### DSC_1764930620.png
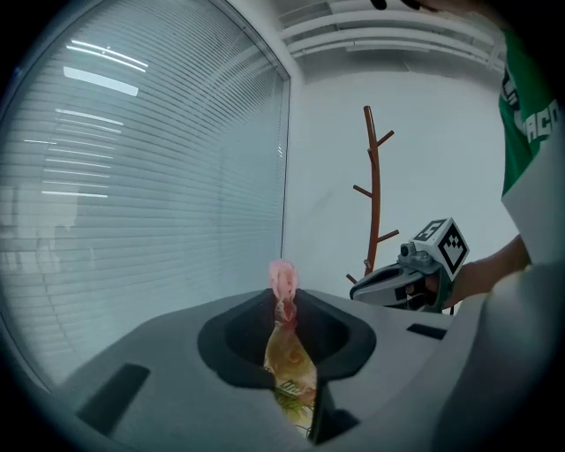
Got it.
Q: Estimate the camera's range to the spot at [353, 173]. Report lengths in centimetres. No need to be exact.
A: Around 69 cm
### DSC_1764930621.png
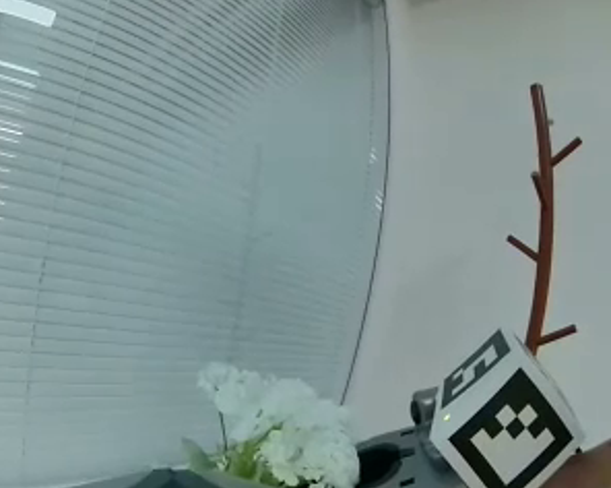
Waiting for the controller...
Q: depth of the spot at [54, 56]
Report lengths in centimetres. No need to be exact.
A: Around 33 cm
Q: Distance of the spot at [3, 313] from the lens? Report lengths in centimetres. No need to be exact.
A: Around 26 cm
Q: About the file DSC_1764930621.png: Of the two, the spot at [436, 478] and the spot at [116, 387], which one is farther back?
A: The spot at [116, 387]
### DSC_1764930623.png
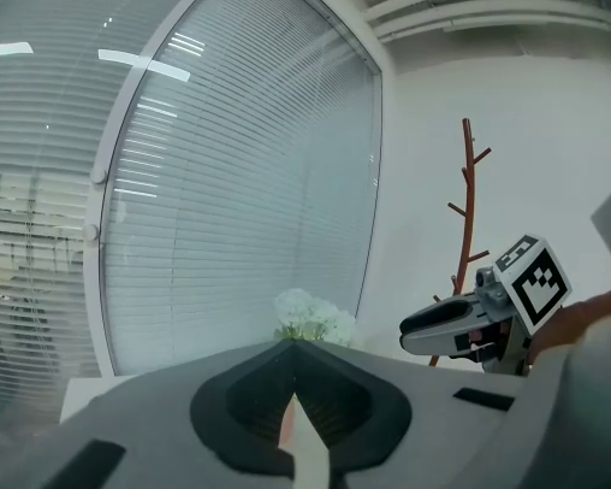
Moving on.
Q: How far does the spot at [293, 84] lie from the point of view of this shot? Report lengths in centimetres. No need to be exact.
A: Around 53 cm
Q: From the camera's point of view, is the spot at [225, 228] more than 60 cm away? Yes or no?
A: No
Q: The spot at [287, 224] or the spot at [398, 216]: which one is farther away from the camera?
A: The spot at [398, 216]
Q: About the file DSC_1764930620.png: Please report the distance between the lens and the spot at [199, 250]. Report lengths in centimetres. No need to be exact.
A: Around 36 cm
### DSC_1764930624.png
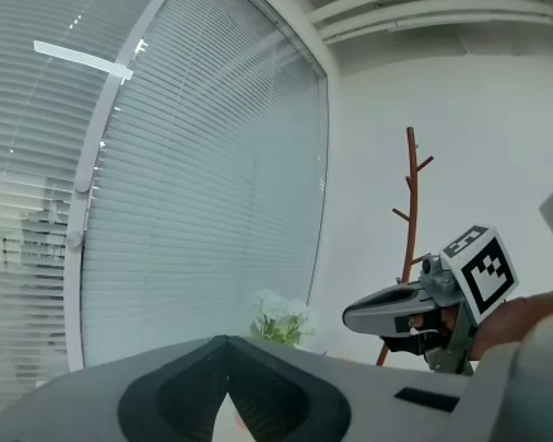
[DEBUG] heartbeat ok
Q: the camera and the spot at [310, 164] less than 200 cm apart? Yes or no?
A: Yes
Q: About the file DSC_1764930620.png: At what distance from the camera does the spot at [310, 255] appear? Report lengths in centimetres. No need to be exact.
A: Around 76 cm
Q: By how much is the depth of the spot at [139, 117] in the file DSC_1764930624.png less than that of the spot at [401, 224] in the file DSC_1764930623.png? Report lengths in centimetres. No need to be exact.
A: 58 cm
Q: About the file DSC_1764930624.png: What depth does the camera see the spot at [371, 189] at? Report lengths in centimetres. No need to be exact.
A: Around 110 cm
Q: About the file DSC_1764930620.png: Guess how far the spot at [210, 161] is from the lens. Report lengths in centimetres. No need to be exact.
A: Around 38 cm
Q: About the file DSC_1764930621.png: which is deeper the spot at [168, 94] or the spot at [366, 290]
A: The spot at [366, 290]
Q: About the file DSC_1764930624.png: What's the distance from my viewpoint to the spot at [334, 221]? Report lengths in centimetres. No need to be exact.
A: Around 115 cm
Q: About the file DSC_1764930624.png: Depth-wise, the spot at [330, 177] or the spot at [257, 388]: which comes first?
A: The spot at [257, 388]
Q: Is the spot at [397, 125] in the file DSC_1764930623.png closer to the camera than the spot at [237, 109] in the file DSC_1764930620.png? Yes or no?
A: No
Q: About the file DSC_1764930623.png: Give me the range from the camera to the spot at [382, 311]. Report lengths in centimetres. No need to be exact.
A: Around 94 cm
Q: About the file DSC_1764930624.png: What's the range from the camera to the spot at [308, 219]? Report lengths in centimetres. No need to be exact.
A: Around 104 cm
